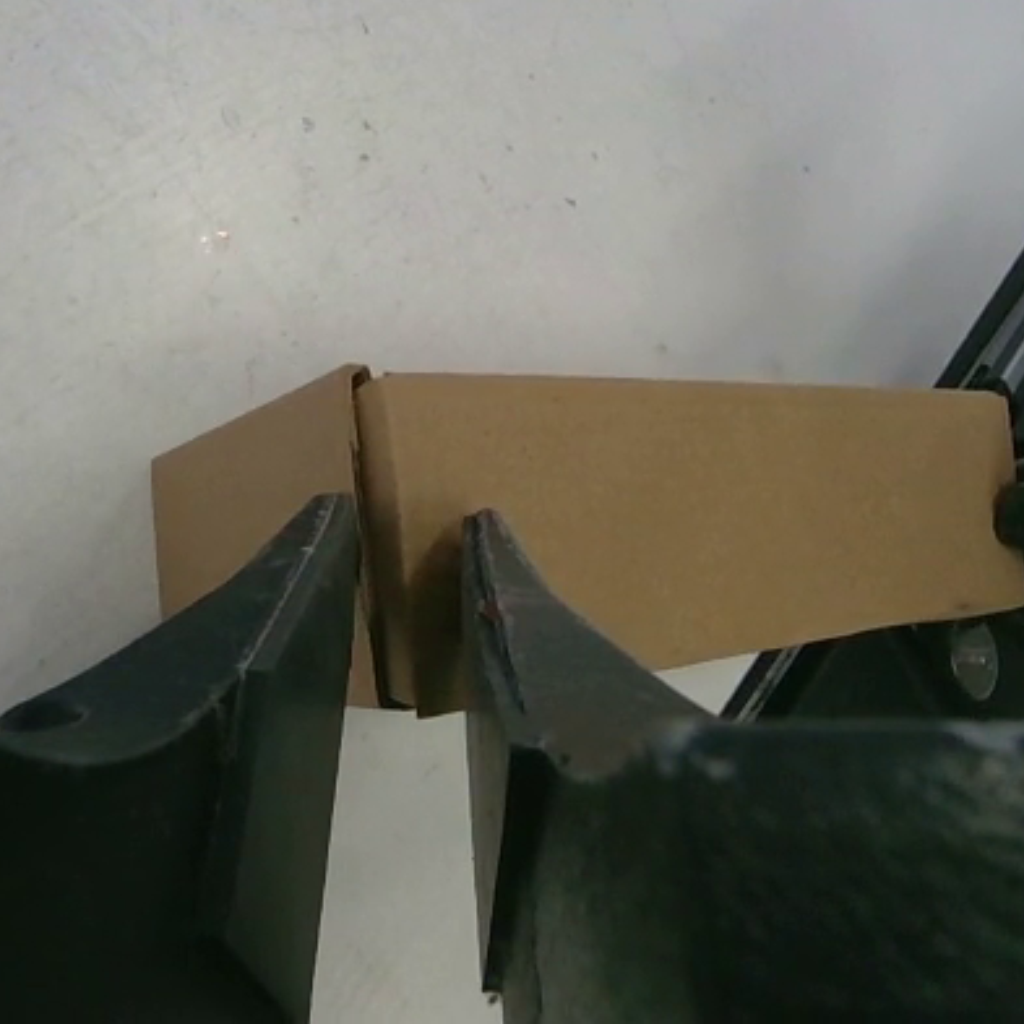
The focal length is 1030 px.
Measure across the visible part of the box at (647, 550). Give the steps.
Actual size ≈ 19.6 cm
Endpoints: (157, 529), (1021, 566)
Size in the image = √((1021 − 157)² + (566 − 529)²) = 865 px
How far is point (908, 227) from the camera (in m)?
0.417
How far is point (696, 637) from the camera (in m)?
0.172
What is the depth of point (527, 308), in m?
0.294
